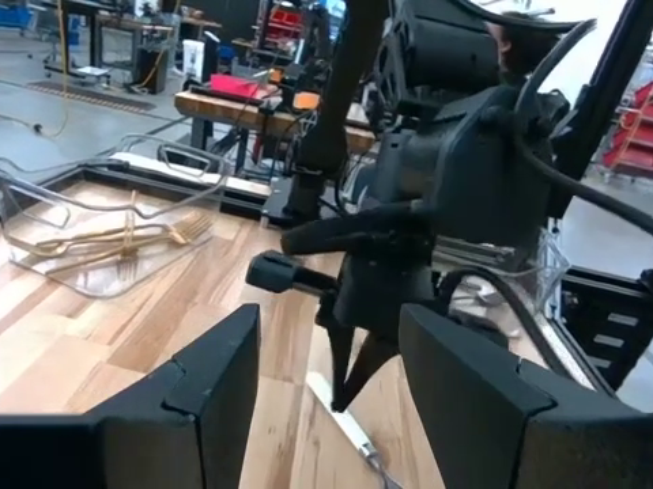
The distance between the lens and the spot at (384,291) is 25.5 cm.
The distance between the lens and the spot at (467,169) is 21.9 cm.
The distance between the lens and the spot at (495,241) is 22.5 cm.
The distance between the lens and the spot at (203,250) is 58.2 cm.
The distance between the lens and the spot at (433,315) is 10.0 cm.
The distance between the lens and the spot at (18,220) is 43.6 cm.
